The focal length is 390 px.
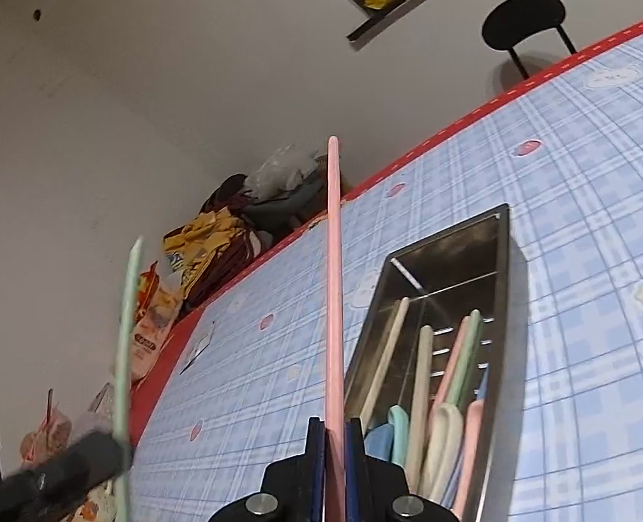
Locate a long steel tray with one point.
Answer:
[516, 261]

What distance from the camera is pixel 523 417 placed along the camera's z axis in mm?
155

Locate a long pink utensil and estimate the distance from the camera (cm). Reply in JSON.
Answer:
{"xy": [334, 299], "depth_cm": 16.0}

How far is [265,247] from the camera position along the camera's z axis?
1054 mm

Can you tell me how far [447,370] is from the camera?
207 mm

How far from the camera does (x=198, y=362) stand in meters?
0.591

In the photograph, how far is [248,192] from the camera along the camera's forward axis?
123.1cm

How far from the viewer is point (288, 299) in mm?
478

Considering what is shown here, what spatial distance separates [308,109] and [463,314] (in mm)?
1165

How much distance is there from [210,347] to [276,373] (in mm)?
259

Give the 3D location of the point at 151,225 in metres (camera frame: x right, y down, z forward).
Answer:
(-0.556, -0.132, 1.207)

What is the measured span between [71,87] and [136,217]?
65.3cm

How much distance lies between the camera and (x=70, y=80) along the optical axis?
1.193 m

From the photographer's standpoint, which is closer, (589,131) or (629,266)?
(629,266)

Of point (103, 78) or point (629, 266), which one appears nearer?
point (629, 266)

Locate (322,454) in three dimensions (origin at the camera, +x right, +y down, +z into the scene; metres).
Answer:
(0.000, 0.051, 0.096)

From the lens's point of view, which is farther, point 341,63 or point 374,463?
point 341,63

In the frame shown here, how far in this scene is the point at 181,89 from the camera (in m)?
1.289

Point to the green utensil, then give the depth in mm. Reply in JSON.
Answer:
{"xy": [127, 325], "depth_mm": 160}

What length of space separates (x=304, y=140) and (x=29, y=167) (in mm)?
924
